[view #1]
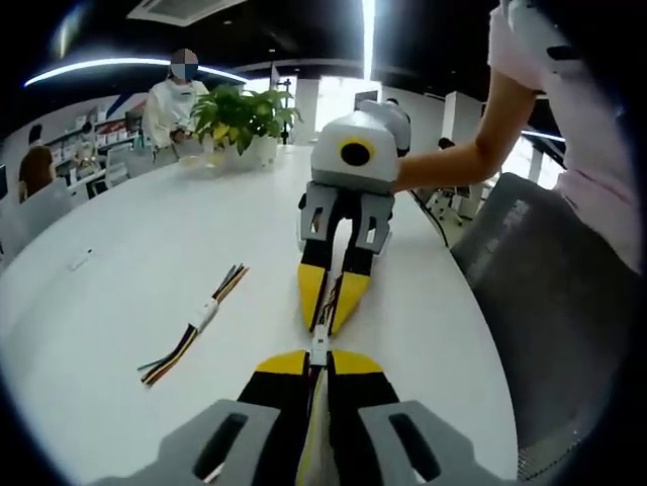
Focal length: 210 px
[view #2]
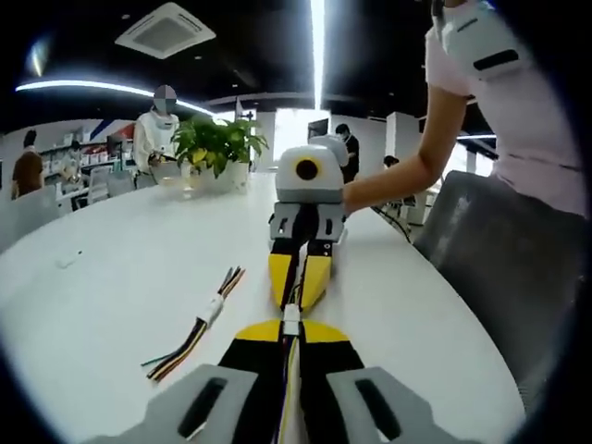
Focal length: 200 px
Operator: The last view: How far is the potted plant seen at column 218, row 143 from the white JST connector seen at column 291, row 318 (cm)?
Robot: 64.4
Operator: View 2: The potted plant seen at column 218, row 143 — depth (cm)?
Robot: 59.2
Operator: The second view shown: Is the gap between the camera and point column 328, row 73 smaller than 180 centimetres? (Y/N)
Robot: N.
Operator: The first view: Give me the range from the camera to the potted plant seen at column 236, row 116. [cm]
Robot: 51.9
